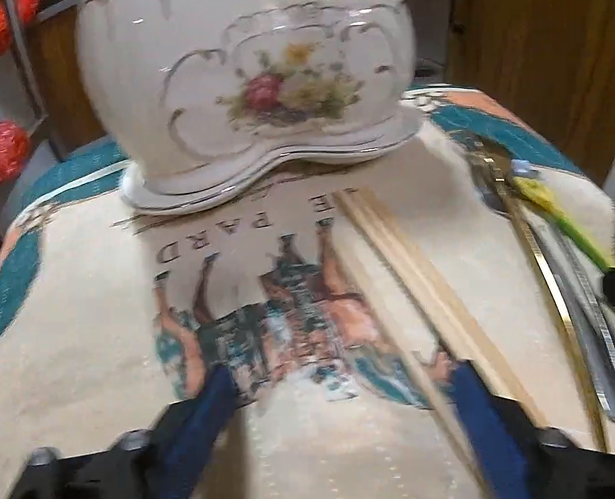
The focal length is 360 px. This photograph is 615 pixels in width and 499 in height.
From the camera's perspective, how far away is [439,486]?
0.283 ft

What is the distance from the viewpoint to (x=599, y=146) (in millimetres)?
338

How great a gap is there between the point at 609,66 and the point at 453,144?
312 mm

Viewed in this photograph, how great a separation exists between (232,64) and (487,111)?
0.223 m

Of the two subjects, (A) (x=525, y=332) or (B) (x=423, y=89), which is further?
(B) (x=423, y=89)

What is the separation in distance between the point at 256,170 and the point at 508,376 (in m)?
0.147

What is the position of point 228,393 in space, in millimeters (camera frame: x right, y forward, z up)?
(-26, 107, -46)

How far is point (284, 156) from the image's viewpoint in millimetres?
186

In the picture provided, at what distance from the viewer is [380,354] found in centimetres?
12.3

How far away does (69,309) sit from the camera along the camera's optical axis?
154 millimetres

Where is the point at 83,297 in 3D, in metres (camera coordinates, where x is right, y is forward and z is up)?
(-0.118, 0.159, -0.022)

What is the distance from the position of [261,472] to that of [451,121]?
25.9 cm

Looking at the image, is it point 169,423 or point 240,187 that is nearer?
point 169,423

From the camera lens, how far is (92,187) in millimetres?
223

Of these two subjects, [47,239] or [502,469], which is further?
[47,239]

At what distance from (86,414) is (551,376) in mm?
185

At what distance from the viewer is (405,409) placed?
10.7 cm

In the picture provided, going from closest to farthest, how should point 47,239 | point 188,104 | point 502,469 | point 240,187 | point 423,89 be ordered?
point 502,469 < point 188,104 < point 240,187 < point 47,239 < point 423,89

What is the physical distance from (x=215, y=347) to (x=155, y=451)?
0.213 feet

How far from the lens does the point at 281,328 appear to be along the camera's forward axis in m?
0.136

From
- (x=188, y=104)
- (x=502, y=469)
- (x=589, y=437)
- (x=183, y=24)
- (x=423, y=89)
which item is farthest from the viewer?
(x=423, y=89)

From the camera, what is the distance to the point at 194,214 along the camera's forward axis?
0.193m

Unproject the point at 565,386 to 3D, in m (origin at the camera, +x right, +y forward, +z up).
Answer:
(0.096, 0.100, -0.050)
